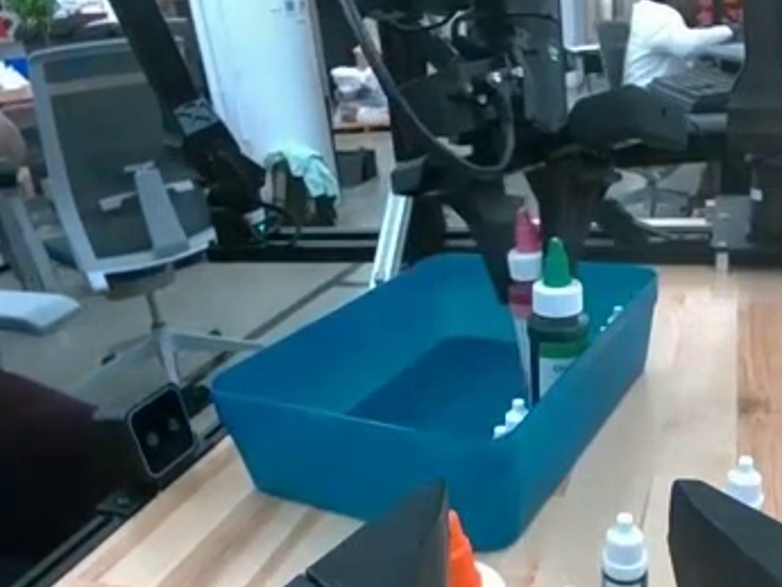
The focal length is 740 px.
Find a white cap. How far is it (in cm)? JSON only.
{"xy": [626, 554], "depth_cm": 29.7}
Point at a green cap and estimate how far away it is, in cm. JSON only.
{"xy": [556, 261], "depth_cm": 39.9}
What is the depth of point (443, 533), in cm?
9.4
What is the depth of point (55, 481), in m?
0.453
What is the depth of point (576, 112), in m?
0.390
